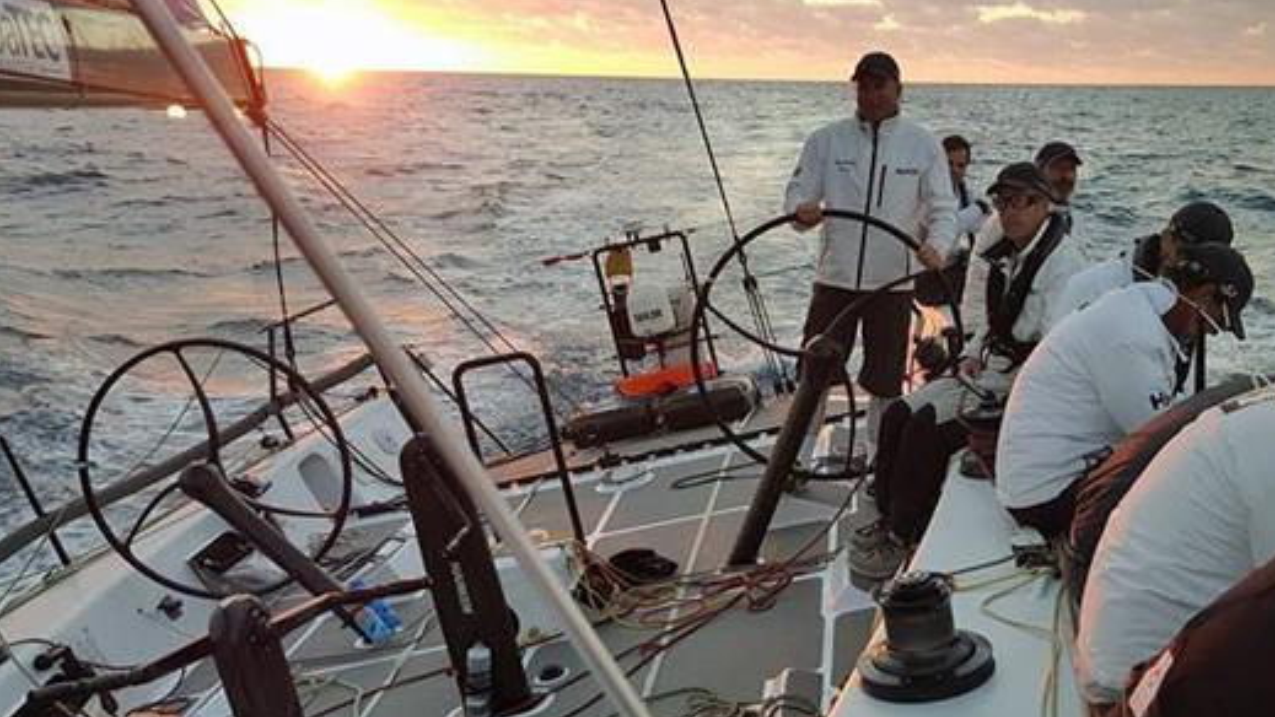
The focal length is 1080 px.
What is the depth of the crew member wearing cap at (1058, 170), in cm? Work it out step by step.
Edge pixels: (1041, 146), (1070, 206)
Physical span ~ 34.9 cm
Span in the image = sqrt((1070 - 1041)**2 + (206 - 146)**2) = 67 px
Depth = focal length * physical span / span in the image = 1080 * 34.9 / 67 = 562.6 cm
